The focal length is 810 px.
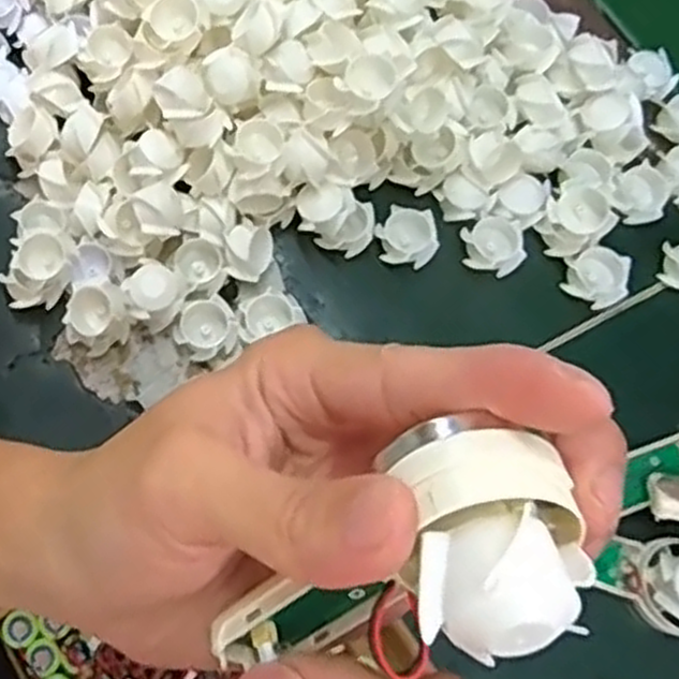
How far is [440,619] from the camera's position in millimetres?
162

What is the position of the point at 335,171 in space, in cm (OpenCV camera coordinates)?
(-0.3, -8.7, 40.9)

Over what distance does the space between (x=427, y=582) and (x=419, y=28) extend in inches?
13.19

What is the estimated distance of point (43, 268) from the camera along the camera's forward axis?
1.308ft

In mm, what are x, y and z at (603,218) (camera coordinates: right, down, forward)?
(133, -65, 434)

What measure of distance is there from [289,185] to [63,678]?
242mm

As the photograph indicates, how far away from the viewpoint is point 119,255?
16.08 inches

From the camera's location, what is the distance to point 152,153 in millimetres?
391

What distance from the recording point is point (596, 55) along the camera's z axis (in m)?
0.43

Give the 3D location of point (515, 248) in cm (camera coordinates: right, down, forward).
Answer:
(9.0, -5.0, 43.7)

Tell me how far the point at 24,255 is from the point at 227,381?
0.767 ft

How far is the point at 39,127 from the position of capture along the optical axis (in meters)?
0.40

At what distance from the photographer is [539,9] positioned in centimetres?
47.1

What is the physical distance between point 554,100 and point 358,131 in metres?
0.11

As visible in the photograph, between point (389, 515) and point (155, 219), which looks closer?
point (389, 515)

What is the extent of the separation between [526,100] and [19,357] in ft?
0.98

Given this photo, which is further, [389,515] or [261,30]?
[261,30]

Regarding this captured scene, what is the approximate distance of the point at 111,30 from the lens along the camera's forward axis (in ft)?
1.31

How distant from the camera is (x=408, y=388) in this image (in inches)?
6.91

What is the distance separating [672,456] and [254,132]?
0.25m
